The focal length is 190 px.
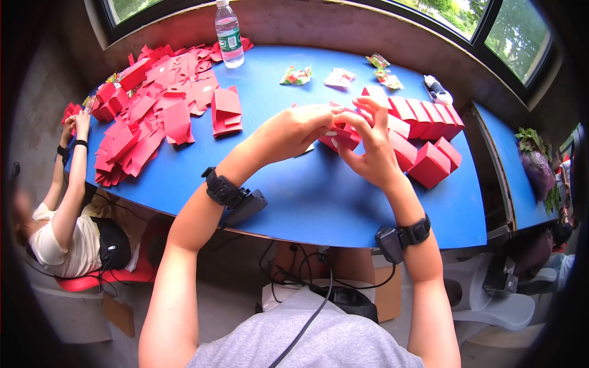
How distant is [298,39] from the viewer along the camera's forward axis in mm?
530

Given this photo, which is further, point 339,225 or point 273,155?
point 339,225

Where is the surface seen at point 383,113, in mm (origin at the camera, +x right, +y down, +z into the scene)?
(119, -85, 234)

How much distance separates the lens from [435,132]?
0.340 metres

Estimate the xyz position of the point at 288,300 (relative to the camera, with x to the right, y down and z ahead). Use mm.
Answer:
(-22, 317, 402)

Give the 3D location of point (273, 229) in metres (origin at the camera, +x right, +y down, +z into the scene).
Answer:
(-0.041, 0.091, 0.307)

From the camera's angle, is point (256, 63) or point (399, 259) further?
point (256, 63)

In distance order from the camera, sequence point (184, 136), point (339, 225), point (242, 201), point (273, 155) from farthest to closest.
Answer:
1. point (184, 136)
2. point (339, 225)
3. point (242, 201)
4. point (273, 155)

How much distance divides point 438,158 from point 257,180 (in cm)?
35.1

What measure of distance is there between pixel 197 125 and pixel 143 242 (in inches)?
26.79

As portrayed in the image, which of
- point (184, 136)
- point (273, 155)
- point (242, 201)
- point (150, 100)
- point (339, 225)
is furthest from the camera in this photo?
point (150, 100)

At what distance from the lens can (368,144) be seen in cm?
23.6

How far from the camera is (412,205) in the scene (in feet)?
0.811

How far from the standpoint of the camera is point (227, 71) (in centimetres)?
47.7

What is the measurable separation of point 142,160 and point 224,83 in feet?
0.969

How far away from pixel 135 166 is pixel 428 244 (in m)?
0.601

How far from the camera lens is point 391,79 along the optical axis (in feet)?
1.506

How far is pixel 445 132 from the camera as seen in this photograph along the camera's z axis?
1.131 feet

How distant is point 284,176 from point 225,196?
12.9 cm

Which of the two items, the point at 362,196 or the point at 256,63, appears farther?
the point at 256,63

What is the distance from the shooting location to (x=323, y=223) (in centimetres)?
31.3

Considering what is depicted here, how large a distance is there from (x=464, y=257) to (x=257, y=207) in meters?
1.668

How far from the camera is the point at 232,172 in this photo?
0.802 feet
